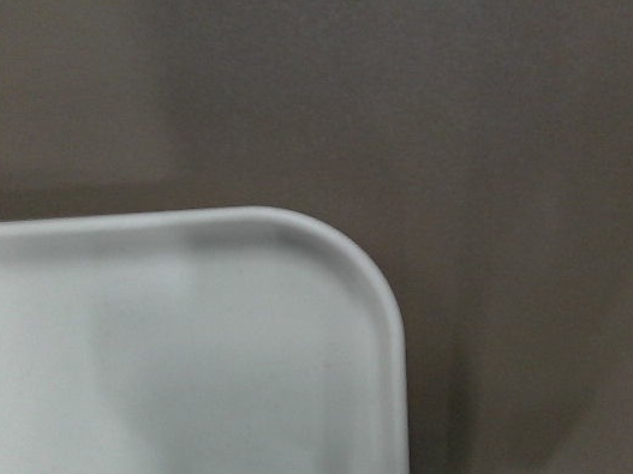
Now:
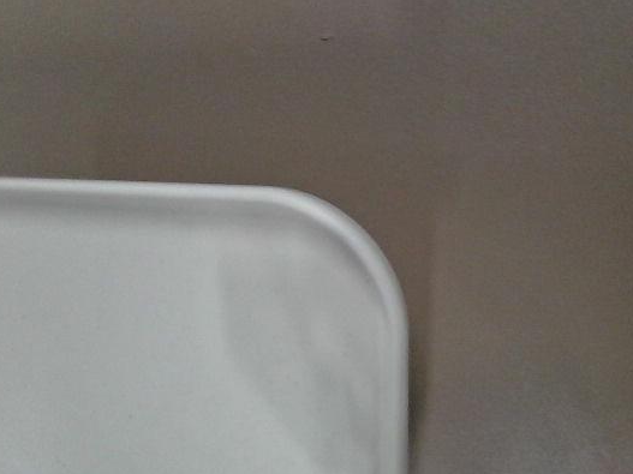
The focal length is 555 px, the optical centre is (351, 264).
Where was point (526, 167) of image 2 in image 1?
out of view
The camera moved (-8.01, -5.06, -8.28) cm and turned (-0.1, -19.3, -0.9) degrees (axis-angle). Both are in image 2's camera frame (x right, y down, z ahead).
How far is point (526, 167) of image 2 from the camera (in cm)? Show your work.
Same point in image 1: out of view, so can't triangulate
Depth by eye: about 21.3 cm
